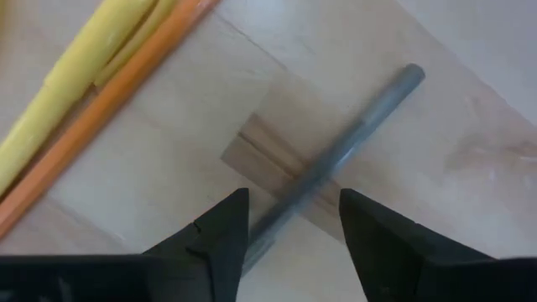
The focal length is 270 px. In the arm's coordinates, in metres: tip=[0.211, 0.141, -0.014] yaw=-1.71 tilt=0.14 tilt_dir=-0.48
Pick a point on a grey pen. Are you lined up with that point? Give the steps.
Grey pen: pixel (344, 151)
Where the gripper would land: (294, 197)
Gap right in the image ≈ 0.021 m
Gap up in the image ≈ 0.019 m
Image right, in the arm's axes = (cos(yaw), sin(yaw)) = (cos(-1.71), sin(-1.71)) = (-0.139, -0.990)
Image up, in the arm's axes = (-sin(yaw), cos(yaw)) = (0.990, -0.139)
Move = gap right * image right + gap up * image up = 0.021 * (-0.139, -0.990) + 0.019 * (0.990, -0.139) = (0.016, -0.023) m
New position = tip + move = (0.211, 0.141) + (0.016, -0.023) = (0.227, 0.118) m
Length of the move = sqrt(0.016^2 + (-0.023)^2) = 0.028 m
Lined up (within 0.02 m)? 0.028 >= 0.02, so no
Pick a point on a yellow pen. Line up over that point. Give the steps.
Yellow pen: pixel (75, 58)
Where the gripper would land: (294, 197)
Gap right in the image ≈ -0.078 m
Gap up in the image ≈ 0.054 m
Image right, in the arm's axes = (cos(yaw), sin(yaw)) = (cos(-1.71), sin(-1.71)) = (-0.139, -0.990)
Image up, in the arm's axes = (-sin(yaw), cos(yaw)) = (0.990, -0.139)
Move = gap right * image right + gap up * image up = -0.078 * (-0.139, -0.990) + 0.054 * (0.990, -0.139) = (0.064, 0.070) m
New position = tip + move = (0.211, 0.141) + (0.064, 0.070) = (0.275, 0.211) m
Length of the move = sqrt(0.064^2 + 0.070^2) = 0.095 m
Lined up to begin with (within 0.02 m)? 0.095 >= 0.02, so no
